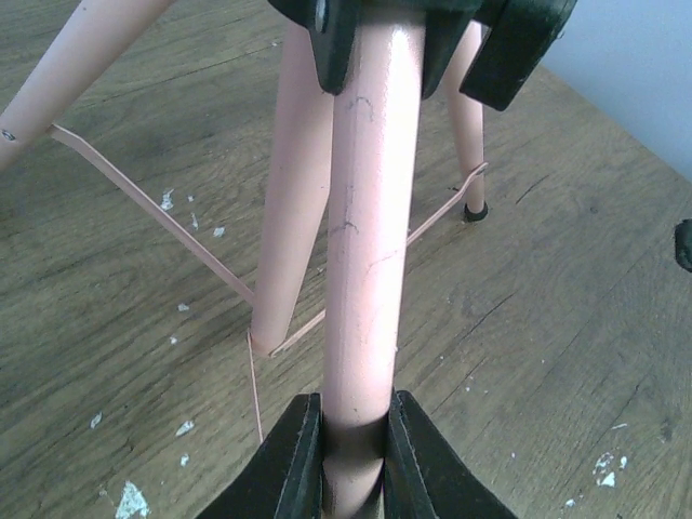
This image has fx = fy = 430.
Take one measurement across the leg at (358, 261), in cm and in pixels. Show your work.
True size ≈ 1.4 cm
Opposite edges: (327, 259), (404, 266)
Size in the image = √((404 − 327)² + (266 − 259)²) = 77 px
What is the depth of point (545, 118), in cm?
48.7
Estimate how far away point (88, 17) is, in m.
0.107
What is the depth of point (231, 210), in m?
0.323
